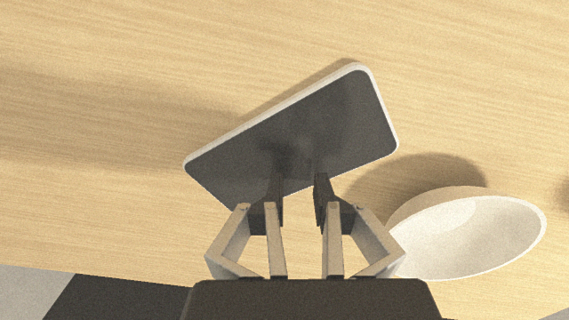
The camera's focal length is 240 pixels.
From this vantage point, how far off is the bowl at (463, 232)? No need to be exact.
Maybe 211 millimeters.
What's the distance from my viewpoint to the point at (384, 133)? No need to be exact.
About 150 millimeters.
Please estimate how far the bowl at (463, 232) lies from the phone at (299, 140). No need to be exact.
Somewhere around 176 millimeters.
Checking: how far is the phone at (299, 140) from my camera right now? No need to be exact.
Its depth is about 156 millimeters.
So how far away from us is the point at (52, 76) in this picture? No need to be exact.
Somewhere near 144 millimeters.
